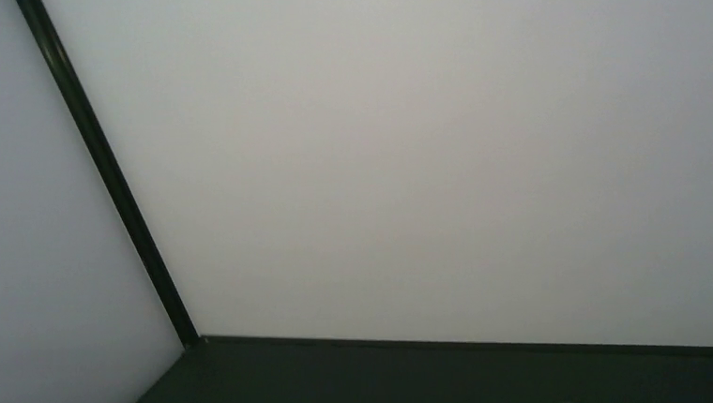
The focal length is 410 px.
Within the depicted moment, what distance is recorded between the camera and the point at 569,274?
60.6cm

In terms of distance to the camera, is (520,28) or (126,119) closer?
(520,28)

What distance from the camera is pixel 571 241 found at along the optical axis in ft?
1.924

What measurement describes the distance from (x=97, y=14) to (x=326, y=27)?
445 millimetres

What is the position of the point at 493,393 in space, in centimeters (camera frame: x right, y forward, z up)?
(20.4, 59.6, -28.5)

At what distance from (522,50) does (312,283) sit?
0.537m

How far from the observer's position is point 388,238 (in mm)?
690

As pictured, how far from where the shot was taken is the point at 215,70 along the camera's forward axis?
26.85 inches

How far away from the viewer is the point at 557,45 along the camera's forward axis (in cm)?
49.8

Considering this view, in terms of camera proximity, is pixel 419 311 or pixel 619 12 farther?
pixel 419 311

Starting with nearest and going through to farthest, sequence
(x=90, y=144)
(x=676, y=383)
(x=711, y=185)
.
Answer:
1. (x=711, y=185)
2. (x=676, y=383)
3. (x=90, y=144)

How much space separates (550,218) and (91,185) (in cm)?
85.7

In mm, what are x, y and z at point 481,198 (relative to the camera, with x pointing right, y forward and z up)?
(189, 608, 5)

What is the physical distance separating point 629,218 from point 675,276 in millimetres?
109

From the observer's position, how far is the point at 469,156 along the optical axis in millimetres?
589

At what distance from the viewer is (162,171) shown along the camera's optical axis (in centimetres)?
81.4

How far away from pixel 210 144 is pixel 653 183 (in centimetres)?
69.9

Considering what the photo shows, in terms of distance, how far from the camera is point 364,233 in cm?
70.4

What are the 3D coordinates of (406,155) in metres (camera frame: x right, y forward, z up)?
(0.077, 0.622, 0.071)

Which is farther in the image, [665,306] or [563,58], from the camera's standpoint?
[665,306]

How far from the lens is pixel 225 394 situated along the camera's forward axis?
0.745 meters

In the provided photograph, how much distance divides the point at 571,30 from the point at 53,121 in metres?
0.889

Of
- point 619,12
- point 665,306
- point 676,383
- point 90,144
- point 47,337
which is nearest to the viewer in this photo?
point 619,12
